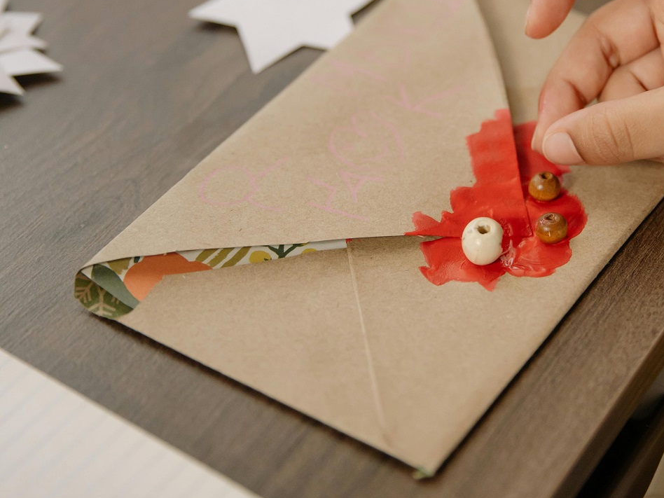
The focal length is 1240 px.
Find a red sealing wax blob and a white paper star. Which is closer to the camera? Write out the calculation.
Red sealing wax blob: at (503, 206), depth ~ 38.4 cm
White paper star: at (289, 11), depth ~ 46.4 cm
Depths: 38.4 < 46.4
Closer: red sealing wax blob
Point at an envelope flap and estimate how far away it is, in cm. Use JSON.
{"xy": [346, 132], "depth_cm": 40.4}
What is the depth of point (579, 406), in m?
0.345
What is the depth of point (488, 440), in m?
0.340
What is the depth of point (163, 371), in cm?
36.1
